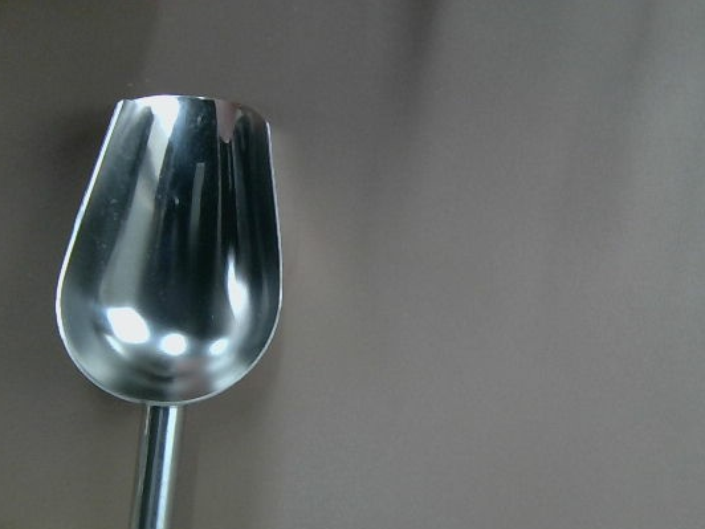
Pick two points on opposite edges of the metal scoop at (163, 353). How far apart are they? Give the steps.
Real span ≈ 8.3 cm
Opposite edges: (57, 322), (242, 377)
Apparent span = √((242 - 57)² + (377 - 322)²) = 193 px
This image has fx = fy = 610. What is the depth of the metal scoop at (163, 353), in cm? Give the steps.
Distance = focal length · real span / apparent span = 610 · 8.3 / 193 = 26.2 cm
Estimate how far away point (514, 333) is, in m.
0.324
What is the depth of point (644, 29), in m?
0.311
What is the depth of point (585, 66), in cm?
31.2
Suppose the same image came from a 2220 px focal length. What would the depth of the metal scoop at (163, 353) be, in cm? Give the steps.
Distance = focal length · real span / apparent span = 2220 · 8.3 / 193 = 95.5 cm
